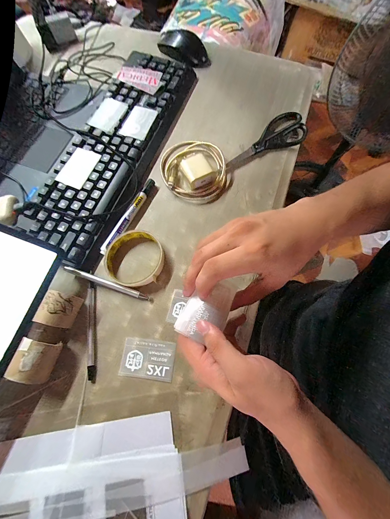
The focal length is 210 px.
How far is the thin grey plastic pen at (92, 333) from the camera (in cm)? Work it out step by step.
Edges: (92, 283), (91, 383)
Physical span across the line of sight ~ 13.2 cm
Span in the image = sqrt((92 - 91)**2 + (383 - 283)**2) = 100 px
Depth = focal length * physical span / span in the image = 210 * 13.2 / 100 = 27.7 cm
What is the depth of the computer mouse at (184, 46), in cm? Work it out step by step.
Edges: (160, 37), (210, 61)
Physical span across the line of sight ~ 11.4 cm
Span in the image = sqrt((210 - 160)**2 + (61 - 37)**2) = 55 px
Depth = focal length * physical span / span in the image = 210 * 11.4 / 55 = 43.5 cm
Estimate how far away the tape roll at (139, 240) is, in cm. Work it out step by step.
Edges: (103, 259), (165, 259)
Physical span across the line of sight ~ 8.8 cm
Span in the image = 165 - 103 = 62 px
Depth = focal length * physical span / span in the image = 210 * 8.8 / 62 = 29.8 cm
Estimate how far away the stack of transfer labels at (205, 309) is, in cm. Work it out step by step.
Edges: (225, 280), (195, 341)
Physical span across the line of sight ~ 6.7 cm
Span in the image = sqrt((225 - 195)**2 + (341 - 280)**2) = 68 px
Depth = focal length * physical span / span in the image = 210 * 6.7 / 68 = 20.7 cm
